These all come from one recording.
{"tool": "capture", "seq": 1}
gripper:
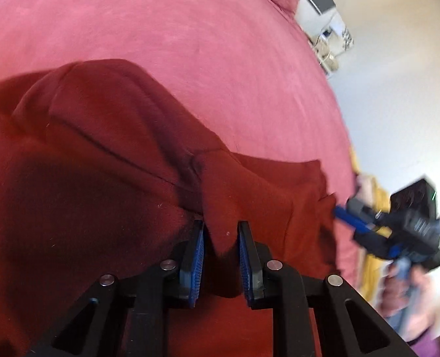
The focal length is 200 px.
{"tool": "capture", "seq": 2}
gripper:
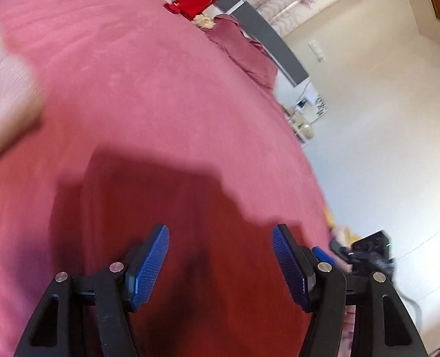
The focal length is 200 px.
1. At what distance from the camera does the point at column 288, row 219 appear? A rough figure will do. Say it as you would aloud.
Fifty centimetres.
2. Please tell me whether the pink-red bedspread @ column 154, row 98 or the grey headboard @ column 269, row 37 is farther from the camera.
The grey headboard.
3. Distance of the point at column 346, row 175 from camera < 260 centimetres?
Yes.
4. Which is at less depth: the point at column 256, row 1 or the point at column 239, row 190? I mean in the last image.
The point at column 239, row 190.
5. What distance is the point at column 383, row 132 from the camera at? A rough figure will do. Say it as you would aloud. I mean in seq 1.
One hundred thirteen centimetres.
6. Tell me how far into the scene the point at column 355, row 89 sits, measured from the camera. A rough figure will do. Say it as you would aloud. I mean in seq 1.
One hundred thirty-two centimetres.
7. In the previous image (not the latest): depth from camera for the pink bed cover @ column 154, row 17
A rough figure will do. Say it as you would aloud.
Sixteen centimetres.
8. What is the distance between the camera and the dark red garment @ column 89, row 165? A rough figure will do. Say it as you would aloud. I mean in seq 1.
Ten centimetres.
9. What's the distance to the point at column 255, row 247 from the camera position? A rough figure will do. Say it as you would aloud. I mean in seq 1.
Nine centimetres.
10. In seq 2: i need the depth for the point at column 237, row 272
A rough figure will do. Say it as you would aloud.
Twenty-seven centimetres.
